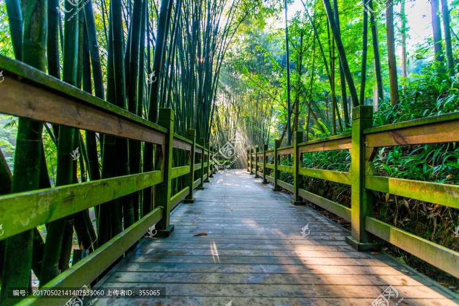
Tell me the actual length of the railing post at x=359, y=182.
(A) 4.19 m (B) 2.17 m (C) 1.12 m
(C)

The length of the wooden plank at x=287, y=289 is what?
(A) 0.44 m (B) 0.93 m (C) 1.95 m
(C)

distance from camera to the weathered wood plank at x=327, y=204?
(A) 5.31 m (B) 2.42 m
(B)

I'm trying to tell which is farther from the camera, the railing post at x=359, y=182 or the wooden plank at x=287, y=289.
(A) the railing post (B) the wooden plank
(A)

